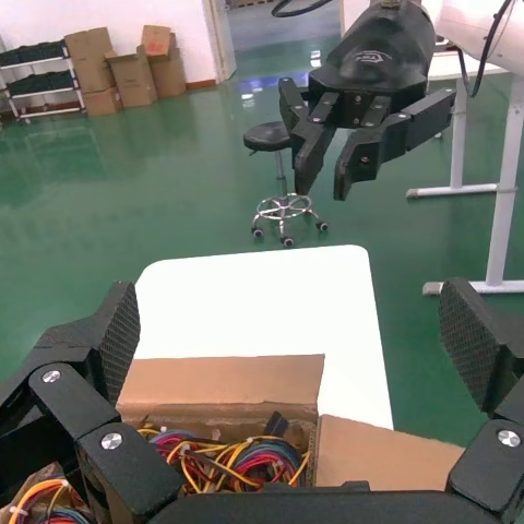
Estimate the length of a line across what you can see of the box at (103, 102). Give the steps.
True size ≈ 39.7 cm
Edge pixels: (86, 106), (120, 99)
Size in the image = √((120 − 86)² + (106 − 99)²) = 35 px
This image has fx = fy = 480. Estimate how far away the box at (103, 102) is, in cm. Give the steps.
Distance from the camera = focal length × true size / size in the image = 480 × 39.7 / 35 = 544.5 cm
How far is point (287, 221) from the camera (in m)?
2.698
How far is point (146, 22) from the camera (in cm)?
519.5
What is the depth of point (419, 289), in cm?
206.1
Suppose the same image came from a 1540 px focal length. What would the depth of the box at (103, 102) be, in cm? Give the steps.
Distance from the camera = focal length × true size / size in the image = 1540 × 39.7 / 35 = 1746.8 cm
